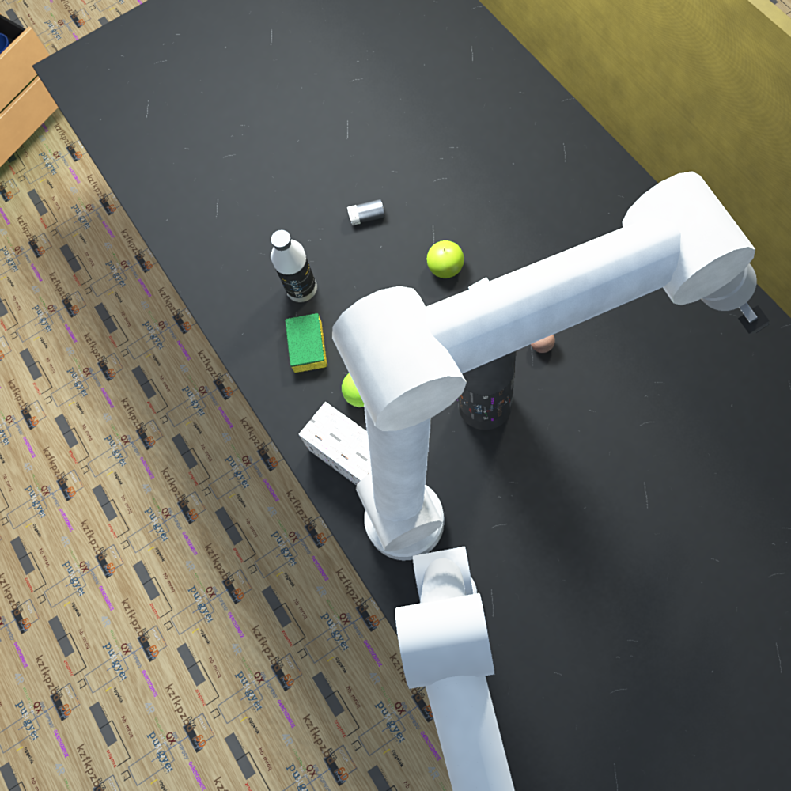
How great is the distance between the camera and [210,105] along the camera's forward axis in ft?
5.498

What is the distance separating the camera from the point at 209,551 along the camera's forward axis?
221.9 cm

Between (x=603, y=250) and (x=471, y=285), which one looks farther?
(x=471, y=285)

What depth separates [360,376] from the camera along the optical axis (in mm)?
772

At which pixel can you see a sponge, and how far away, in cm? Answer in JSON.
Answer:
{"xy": [305, 342], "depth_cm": 143.2}

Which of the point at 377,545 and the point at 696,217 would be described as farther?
the point at 377,545

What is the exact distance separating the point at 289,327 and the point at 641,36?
72.1cm

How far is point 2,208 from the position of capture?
2687 mm

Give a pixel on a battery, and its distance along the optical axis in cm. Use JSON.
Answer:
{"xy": [366, 212], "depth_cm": 151.5}

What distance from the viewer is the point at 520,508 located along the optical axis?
4.353ft

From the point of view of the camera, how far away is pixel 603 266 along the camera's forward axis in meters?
0.822

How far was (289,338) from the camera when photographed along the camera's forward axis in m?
1.438

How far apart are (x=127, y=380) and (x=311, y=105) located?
1.105 meters

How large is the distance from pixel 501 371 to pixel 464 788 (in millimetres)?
606

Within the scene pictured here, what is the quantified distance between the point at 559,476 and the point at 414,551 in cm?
25.9

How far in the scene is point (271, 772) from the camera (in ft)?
6.599

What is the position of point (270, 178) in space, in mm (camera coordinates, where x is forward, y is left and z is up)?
(1599, 233, 406)

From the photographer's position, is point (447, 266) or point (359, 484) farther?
point (447, 266)

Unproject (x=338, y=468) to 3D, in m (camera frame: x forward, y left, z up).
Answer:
(1.347, 0.090, -0.115)
